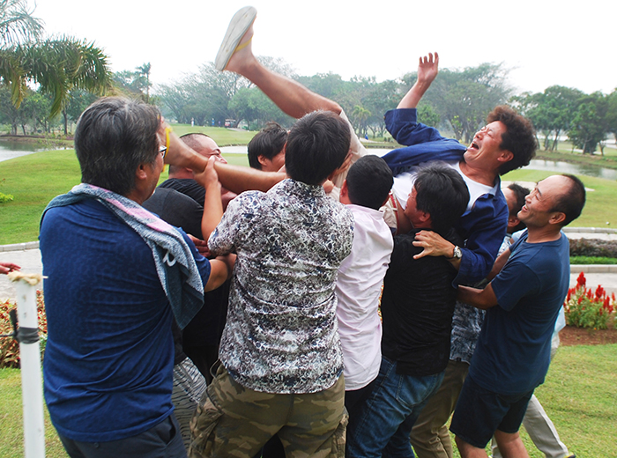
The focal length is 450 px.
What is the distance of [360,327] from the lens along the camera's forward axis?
1.91 metres

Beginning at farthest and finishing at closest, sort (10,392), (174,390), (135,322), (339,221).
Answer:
(10,392) → (174,390) → (339,221) → (135,322)

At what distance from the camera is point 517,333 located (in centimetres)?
228

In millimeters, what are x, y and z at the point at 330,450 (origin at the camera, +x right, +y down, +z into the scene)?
(84, 831, 1681)

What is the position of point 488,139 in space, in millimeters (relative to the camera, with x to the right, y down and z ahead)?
(959, -476, 2385)

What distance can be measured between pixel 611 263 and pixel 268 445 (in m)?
10.3

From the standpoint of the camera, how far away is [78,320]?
1294mm

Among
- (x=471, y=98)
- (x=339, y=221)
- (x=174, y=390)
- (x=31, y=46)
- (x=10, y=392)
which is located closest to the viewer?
(x=339, y=221)

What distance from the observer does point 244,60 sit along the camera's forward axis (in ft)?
7.16

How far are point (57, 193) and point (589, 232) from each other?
16210mm

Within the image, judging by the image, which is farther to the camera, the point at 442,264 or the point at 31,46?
the point at 31,46

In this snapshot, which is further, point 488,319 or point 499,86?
point 499,86

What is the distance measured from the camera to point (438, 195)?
6.59 ft

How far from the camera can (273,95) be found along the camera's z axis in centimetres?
229

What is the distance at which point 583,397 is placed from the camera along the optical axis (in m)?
3.96

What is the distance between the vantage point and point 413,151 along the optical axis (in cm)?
246

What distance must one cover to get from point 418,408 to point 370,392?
30 centimetres

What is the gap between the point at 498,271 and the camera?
8.70ft

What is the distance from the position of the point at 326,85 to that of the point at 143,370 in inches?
2544

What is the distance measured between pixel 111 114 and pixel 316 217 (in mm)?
717

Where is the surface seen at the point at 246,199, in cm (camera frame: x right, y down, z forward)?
(-21, -10, 153)

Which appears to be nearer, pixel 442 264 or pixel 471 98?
pixel 442 264

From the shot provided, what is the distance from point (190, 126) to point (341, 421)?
178 feet
